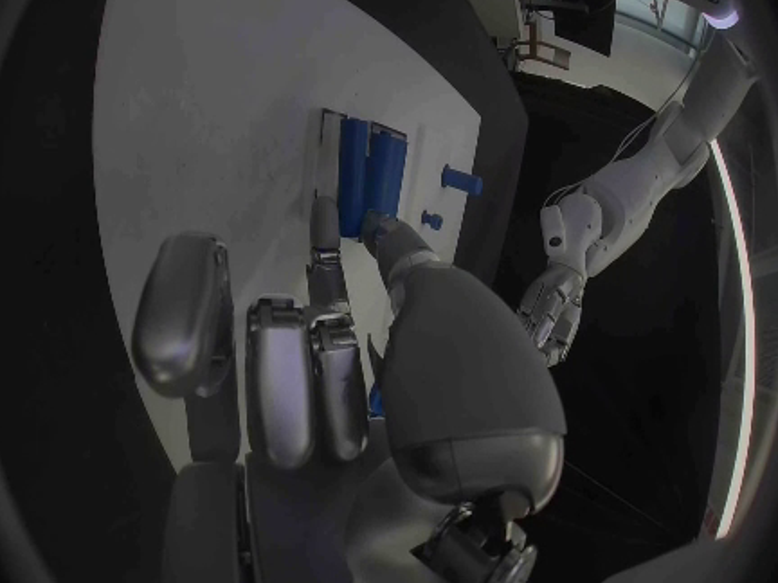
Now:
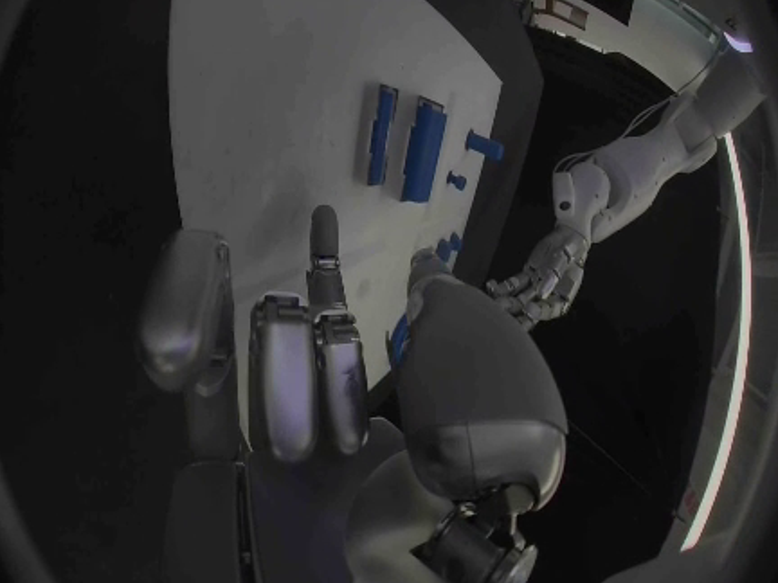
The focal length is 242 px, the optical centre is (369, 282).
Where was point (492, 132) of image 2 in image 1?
[473, 169]
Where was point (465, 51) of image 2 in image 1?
[434, 81]
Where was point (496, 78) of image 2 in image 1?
[473, 112]
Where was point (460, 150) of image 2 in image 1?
[434, 187]
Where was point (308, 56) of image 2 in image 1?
[240, 83]
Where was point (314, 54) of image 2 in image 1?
[247, 81]
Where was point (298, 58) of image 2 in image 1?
[228, 85]
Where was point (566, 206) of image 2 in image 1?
[557, 241]
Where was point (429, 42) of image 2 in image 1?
[389, 69]
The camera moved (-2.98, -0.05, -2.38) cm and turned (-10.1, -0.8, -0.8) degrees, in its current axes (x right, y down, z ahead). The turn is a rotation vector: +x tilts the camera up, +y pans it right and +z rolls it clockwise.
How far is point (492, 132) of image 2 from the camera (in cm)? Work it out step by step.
Match in image 1: (473, 169)
Lens distortion: too large to triangulate
Depth ≈ 32.9 cm
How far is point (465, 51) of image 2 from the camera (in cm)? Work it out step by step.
Match in image 1: (434, 81)
Lens distortion: too large to triangulate
Depth ≈ 19.5 cm
